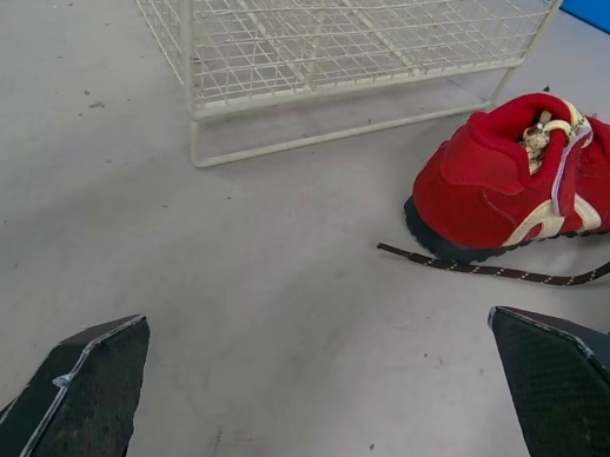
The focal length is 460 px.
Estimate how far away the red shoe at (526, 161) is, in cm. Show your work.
Real span: about 6.9 cm
Opposite edges: (512, 101), (544, 238)
Span in the image = sqrt((544 - 512)^2 + (238 - 101)^2) = 141 px
Distance = focal length * real span / span in the image = 460 * 6.9 / 141 = 22.5 cm
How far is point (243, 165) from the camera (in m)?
0.24
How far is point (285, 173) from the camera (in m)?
0.24
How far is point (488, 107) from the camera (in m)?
0.31
